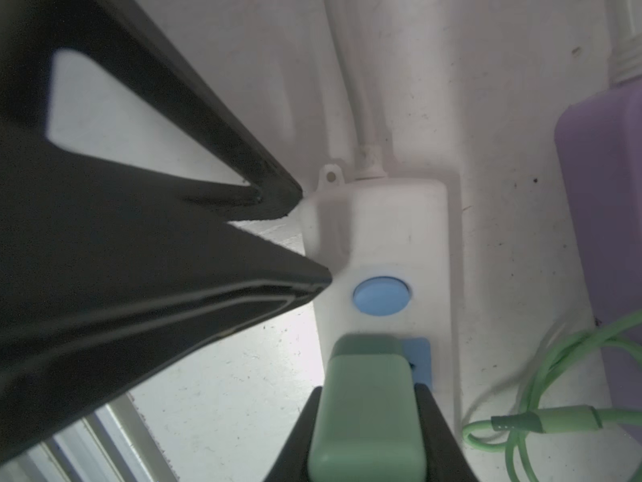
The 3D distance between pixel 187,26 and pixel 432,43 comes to 9.3 cm.
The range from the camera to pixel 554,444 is 12.1 cm.
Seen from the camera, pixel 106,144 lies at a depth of 12.6 cm.
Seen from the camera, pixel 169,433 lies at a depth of 15.2 cm.
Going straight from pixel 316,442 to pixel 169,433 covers 12.7 cm.
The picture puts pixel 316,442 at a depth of 6.5 cm.
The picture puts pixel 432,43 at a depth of 10.0 cm.
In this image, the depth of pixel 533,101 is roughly 9.7 cm.
